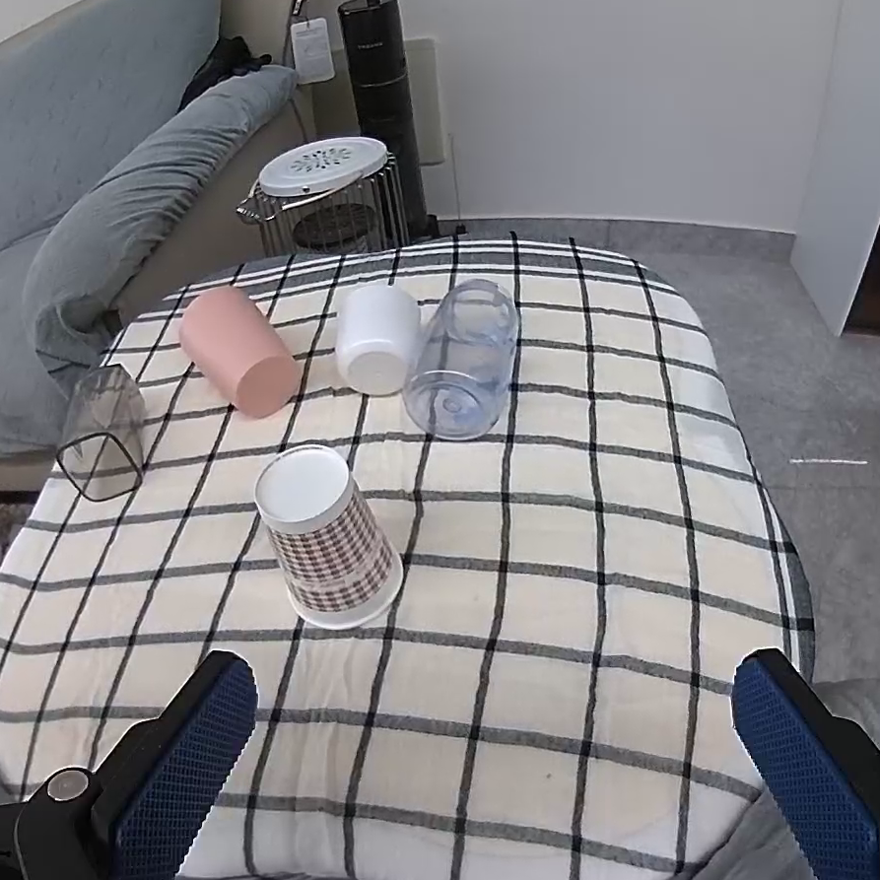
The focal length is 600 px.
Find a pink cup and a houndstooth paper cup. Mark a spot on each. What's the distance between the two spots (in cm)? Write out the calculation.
Pink cup: at (225, 332), depth ≈ 43.4 cm
Houndstooth paper cup: at (339, 564), depth ≈ 31.0 cm
Offset in the image plane ≈ 20.8 cm
Depth offset = 43.4 - 31.0 = 12.4 cm
Straight-line distance = √(offset in the image plane² + depth offset²) = √(20.8² + 12.4²) = 24.2 cm
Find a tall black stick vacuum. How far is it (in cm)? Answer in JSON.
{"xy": [372, 25], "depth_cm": 83.4}
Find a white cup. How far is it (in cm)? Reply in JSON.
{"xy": [377, 318], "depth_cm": 43.1}
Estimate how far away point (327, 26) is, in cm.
94.2
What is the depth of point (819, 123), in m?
1.127
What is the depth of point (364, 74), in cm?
92.0
